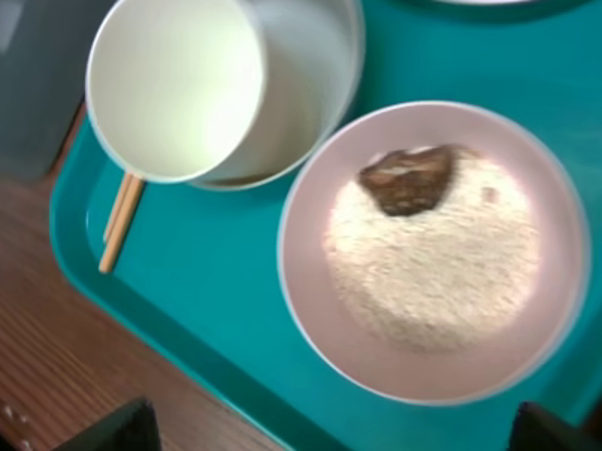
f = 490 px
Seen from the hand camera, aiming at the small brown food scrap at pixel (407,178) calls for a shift up.
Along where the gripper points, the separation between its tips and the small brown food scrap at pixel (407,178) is 5 in.
